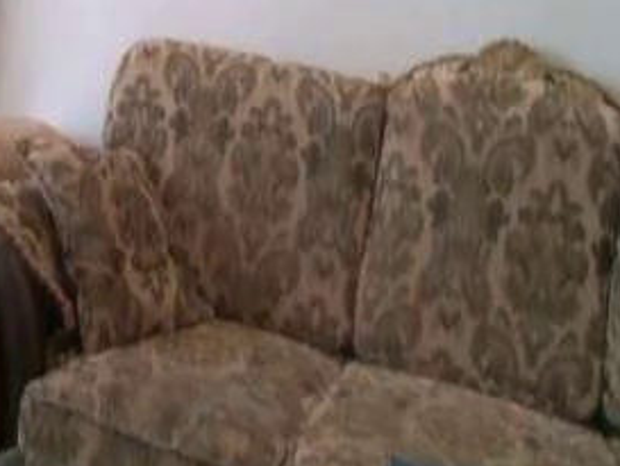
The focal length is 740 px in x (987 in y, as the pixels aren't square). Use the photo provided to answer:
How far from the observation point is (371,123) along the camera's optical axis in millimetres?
1840

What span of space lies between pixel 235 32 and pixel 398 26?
0.460 m

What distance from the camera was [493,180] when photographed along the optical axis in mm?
1758

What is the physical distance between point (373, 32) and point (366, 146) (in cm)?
35.2

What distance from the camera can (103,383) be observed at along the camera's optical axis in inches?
53.84

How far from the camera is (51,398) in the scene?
1347 millimetres

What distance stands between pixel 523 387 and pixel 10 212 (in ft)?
3.712

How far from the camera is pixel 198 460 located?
4.171ft

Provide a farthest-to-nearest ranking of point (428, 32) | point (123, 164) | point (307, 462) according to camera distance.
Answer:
point (428, 32) → point (123, 164) → point (307, 462)

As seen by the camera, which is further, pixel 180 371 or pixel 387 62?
pixel 387 62

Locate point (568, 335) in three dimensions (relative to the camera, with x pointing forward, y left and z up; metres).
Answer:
(1.710, -0.534, -0.163)

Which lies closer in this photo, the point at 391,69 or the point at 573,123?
the point at 573,123

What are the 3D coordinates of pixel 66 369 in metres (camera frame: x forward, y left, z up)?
(1.395, 0.477, -0.202)

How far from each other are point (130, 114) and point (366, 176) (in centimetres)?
62.8

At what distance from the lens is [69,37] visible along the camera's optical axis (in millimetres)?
2290

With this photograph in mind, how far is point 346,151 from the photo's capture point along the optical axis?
183.2cm

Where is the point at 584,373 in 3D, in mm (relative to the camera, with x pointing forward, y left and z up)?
(1700, -563, -222)

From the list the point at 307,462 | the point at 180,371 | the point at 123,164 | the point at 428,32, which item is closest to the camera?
the point at 307,462

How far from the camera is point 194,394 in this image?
4.490ft

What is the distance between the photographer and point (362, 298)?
1.798 m

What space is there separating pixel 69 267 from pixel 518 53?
1.157m

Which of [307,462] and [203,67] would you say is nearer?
[307,462]

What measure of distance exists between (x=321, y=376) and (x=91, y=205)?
1.885 feet
